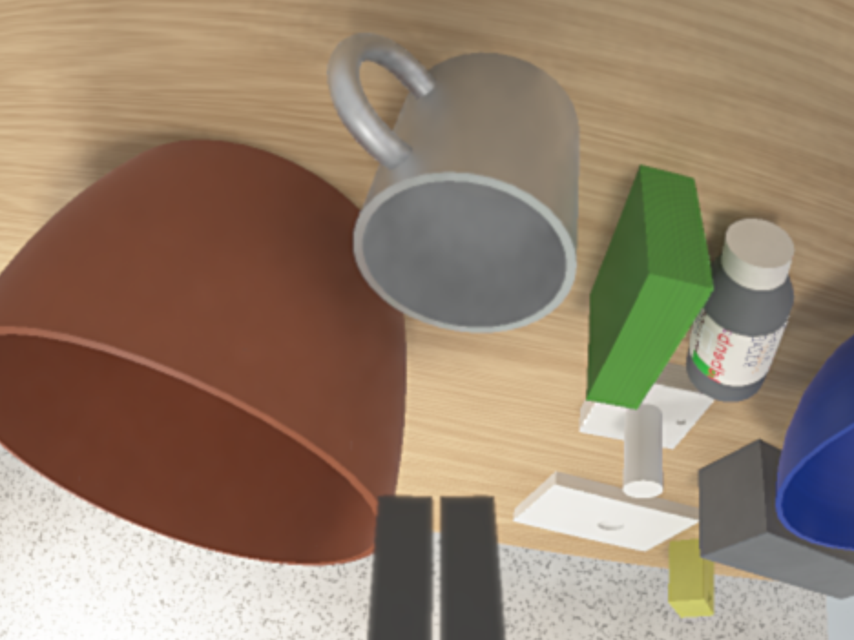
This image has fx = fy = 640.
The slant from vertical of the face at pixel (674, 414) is 87°.
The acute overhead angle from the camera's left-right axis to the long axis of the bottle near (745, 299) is 79°.
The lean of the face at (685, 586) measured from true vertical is 0°.
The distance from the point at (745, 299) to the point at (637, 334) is 5 centimeters.
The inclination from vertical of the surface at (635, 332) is 90°.
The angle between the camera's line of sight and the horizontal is 38°.
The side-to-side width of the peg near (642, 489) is 2 centimeters.
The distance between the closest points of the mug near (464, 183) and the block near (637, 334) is 3 centimeters.
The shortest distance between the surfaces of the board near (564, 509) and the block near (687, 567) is 2 centimeters.
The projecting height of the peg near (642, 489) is 5 centimeters.
